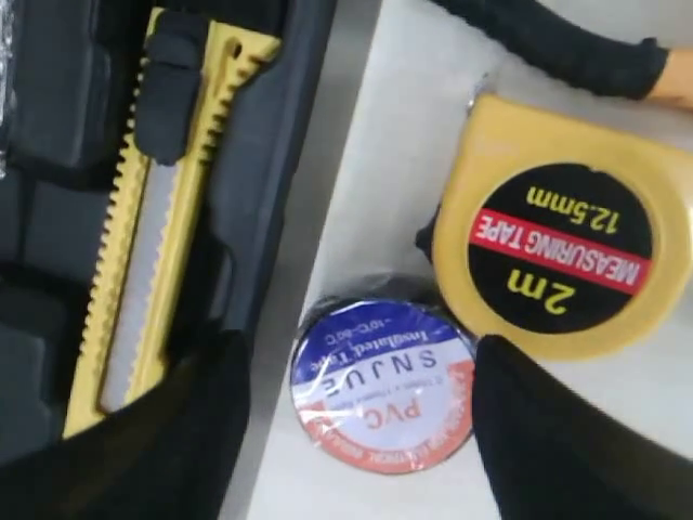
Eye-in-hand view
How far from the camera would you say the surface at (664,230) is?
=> 11.8 cm
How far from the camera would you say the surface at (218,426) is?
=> 9.6 cm
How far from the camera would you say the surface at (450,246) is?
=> 12.5 cm
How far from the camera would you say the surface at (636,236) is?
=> 11.9 cm
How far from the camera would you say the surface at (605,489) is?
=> 6.2 cm
